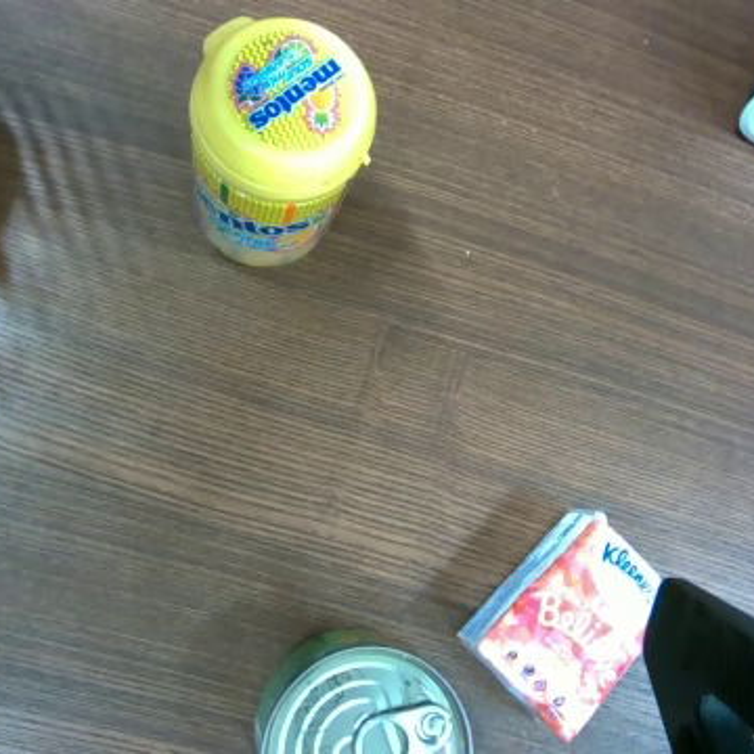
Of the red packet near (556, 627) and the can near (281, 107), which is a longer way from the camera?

the red packet

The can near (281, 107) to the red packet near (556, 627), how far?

roughly 20.6 cm

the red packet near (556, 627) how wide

roughly 7.0 cm

